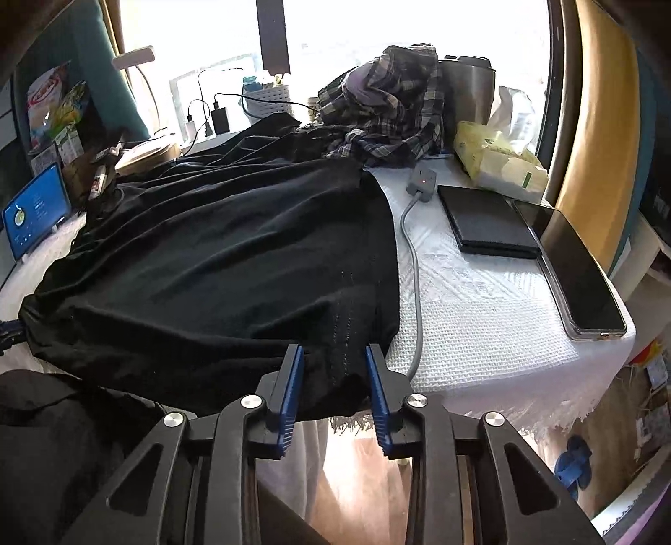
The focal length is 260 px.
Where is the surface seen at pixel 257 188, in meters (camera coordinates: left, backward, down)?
(0.079, -0.252, -0.104)

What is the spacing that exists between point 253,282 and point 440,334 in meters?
0.13

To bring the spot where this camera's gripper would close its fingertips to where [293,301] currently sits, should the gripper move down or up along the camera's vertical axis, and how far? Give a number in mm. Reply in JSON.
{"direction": "up", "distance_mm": 27}

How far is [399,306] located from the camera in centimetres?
14.6

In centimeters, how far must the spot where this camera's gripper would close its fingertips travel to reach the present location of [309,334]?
2.5

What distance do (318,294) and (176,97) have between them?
2352mm

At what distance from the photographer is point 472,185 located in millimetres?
243

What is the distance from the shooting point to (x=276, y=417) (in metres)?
0.07

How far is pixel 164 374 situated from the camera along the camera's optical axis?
0.445ft

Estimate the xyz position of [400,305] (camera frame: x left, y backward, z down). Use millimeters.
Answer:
(-42, -153, 11)

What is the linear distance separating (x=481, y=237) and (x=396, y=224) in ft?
0.23

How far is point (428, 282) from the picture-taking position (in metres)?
0.16

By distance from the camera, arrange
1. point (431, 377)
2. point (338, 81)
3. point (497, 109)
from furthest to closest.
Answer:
point (338, 81) → point (497, 109) → point (431, 377)

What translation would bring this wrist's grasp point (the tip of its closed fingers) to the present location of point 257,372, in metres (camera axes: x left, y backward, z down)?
(0.042, -0.004, 0.011)

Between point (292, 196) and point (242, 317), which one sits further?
point (292, 196)

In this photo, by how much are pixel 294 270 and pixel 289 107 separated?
16.55 inches

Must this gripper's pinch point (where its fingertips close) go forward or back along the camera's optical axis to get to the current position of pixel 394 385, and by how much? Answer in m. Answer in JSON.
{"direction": "back", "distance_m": 0.042}

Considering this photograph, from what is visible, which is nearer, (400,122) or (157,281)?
(157,281)

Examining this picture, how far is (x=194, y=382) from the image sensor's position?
13.2 centimetres

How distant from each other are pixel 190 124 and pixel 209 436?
0.68m

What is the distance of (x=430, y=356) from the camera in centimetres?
12.8

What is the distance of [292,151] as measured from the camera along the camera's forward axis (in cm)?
30.4

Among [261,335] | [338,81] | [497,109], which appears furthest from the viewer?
[338,81]

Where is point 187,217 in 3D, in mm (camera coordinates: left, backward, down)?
(151, -233, -72)

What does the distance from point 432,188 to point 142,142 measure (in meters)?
0.71

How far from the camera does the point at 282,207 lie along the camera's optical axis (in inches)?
8.99

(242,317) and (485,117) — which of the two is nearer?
(242,317)
